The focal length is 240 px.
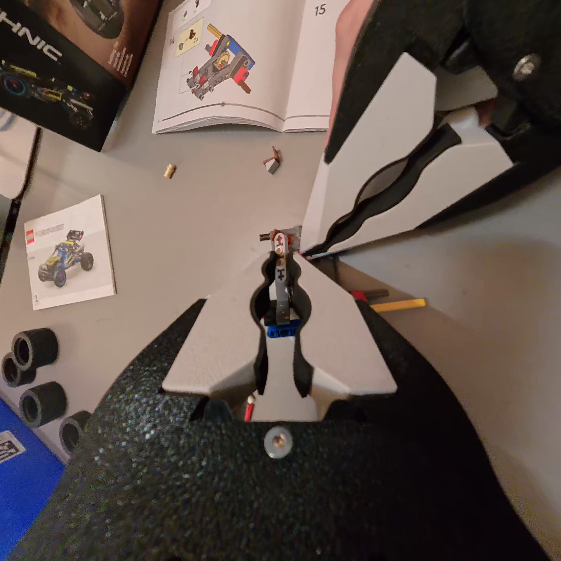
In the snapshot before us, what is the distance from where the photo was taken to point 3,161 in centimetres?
29.6

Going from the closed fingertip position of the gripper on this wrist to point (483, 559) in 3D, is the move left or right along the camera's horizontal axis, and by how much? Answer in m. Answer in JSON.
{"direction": "right", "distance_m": 0.032}

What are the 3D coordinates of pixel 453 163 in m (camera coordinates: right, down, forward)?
(0.069, -0.047, 0.094)

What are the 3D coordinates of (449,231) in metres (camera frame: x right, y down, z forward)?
(0.102, -0.029, 0.142)

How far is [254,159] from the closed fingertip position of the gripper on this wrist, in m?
0.090

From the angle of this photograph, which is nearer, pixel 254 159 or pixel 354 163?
pixel 354 163

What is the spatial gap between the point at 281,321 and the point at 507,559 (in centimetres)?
11.8

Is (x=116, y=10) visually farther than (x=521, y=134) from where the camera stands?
Yes

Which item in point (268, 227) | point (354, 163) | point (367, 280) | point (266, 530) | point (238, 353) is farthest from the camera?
point (268, 227)

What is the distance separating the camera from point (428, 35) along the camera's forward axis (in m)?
0.069

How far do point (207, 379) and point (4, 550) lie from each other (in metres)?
0.313

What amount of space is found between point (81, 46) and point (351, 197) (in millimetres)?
249

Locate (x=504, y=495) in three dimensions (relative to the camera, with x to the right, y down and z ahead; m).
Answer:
(0.044, 0.042, 0.046)

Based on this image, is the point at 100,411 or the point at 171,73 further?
the point at 171,73

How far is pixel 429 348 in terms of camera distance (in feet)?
0.482

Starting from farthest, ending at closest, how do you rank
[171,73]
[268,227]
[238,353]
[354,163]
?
[171,73], [268,227], [354,163], [238,353]

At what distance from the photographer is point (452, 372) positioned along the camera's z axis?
0.143 metres

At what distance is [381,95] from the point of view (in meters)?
0.081

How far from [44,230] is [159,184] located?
16.9 cm

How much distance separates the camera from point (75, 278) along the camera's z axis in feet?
0.839

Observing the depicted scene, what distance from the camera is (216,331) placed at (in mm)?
82

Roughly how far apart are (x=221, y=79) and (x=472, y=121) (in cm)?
16.3

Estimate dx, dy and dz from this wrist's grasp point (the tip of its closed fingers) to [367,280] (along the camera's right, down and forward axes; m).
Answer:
(0.059, 0.015, 0.006)

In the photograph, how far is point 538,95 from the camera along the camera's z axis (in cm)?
7.3

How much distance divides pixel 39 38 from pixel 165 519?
28.9 centimetres

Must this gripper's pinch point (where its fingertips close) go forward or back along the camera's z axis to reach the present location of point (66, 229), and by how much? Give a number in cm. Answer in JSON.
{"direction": "forward", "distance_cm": 10.6}

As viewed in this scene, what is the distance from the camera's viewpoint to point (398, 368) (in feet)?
0.230
